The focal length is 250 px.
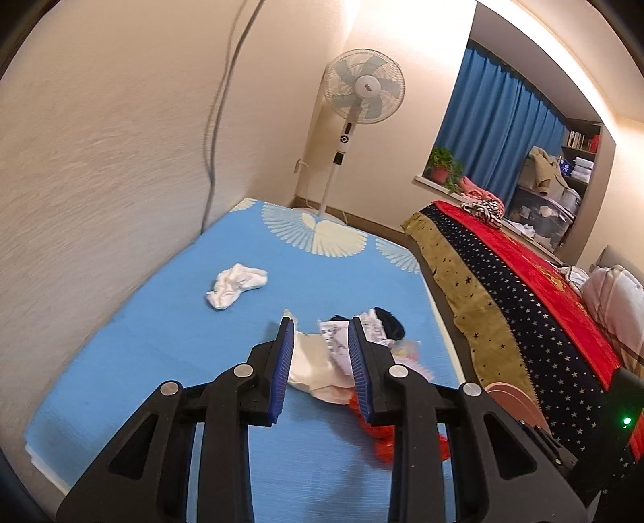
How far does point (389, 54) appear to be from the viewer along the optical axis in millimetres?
1149

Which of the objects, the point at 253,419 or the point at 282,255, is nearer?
the point at 253,419

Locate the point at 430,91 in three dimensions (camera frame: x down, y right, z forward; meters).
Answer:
(-1.145, 0.721, 1.249)

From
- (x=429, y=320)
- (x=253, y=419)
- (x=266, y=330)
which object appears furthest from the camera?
(x=429, y=320)

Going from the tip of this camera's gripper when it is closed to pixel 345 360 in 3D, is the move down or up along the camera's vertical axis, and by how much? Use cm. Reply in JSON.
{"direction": "down", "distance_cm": 7.1}

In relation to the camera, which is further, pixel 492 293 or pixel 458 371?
pixel 492 293

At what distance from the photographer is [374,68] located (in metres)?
0.962

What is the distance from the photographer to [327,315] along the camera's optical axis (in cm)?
35.5

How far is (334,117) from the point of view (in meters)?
1.404

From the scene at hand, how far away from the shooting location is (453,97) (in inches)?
67.62

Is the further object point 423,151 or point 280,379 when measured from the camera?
point 423,151

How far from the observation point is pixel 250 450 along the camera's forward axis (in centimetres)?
16.3

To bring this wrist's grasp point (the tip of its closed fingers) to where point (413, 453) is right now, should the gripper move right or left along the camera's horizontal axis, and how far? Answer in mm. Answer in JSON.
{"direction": "right", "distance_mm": 23}

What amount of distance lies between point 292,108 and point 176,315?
0.779 m

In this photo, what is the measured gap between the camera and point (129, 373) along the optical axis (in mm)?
170

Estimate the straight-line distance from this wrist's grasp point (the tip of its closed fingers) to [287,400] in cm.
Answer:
14.2

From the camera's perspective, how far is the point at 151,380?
177mm

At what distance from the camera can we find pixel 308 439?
18.9 cm

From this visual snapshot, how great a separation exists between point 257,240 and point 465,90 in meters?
2.497

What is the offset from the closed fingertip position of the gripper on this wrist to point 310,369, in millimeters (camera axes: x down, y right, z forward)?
(85, -13, 131)

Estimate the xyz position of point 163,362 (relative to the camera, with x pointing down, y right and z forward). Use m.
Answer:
(0.102, -0.161, 0.200)

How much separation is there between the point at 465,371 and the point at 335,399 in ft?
1.715

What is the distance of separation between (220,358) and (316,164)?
152.4 cm

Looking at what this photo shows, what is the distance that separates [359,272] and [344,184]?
124.7 cm

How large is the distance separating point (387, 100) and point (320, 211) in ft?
2.545

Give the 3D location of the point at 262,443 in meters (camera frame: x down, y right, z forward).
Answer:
(0.160, -0.053, 0.172)

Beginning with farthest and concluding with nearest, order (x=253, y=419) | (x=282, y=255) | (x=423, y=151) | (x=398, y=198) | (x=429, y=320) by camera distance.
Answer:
(x=398, y=198), (x=423, y=151), (x=282, y=255), (x=429, y=320), (x=253, y=419)
